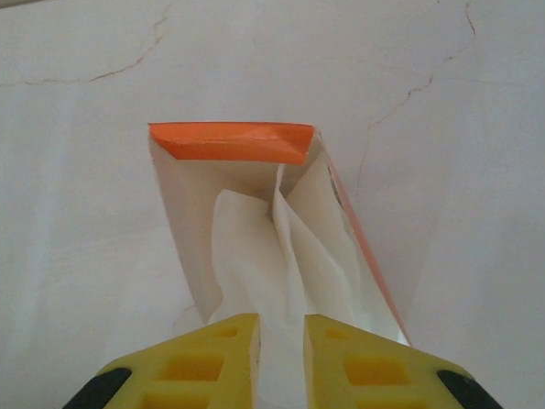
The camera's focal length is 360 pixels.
Of the white coffee filter @ (x=247, y=248) and pixel (x=517, y=323), the lower depth value goes to the white coffee filter @ (x=247, y=248).
The depth of pixel (x=453, y=112) is 23.6 centimeters.
From the viewpoint of this photo, pixel (x=38, y=105) is 25.2 centimeters away.
Between pixel (x=38, y=105) and the white coffee filter @ (x=247, y=248), the distance is 21.7 centimeters.
By my estimate, pixel (x=93, y=229) is 23.7 centimeters from the camera.
The distance from the camera to pixel (x=354, y=116) is 23.9 centimeters.
